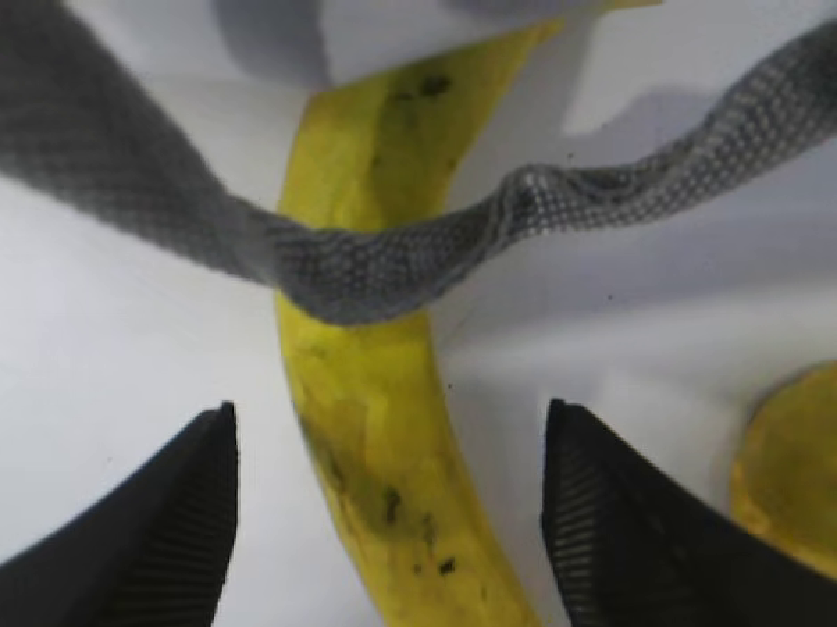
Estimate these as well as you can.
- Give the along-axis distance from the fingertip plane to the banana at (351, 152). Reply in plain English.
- 4.3cm from the fingertips.
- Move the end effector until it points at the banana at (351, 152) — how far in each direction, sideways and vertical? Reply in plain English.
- Adjust 0.7cm left and 4.4cm up.
